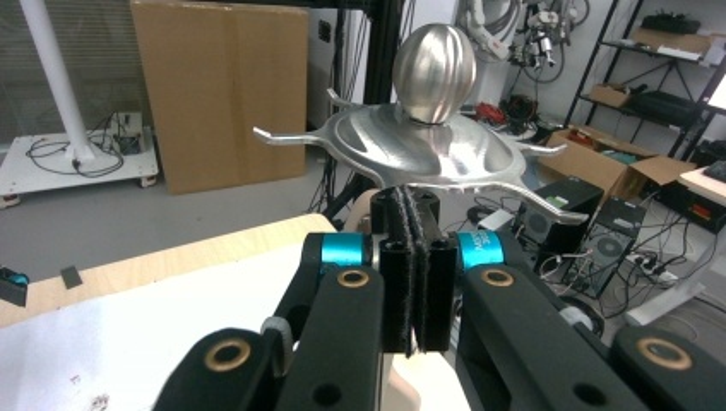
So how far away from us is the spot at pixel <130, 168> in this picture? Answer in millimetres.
1872

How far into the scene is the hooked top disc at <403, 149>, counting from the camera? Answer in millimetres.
141

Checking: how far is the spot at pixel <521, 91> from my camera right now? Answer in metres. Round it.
3.08

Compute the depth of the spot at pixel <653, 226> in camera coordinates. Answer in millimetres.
2040

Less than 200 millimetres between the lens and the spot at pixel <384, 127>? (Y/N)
Y

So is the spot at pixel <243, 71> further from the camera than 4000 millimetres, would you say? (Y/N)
N

